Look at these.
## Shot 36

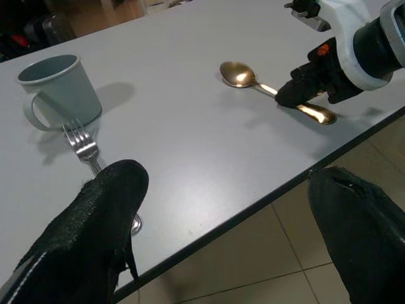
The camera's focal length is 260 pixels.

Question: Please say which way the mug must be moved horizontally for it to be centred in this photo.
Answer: Right

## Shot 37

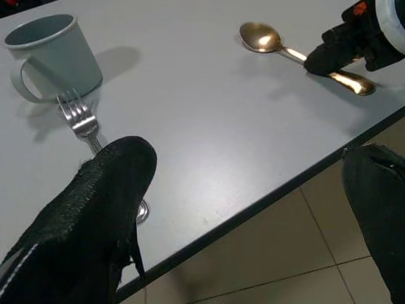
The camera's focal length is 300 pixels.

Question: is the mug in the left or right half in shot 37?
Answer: Left

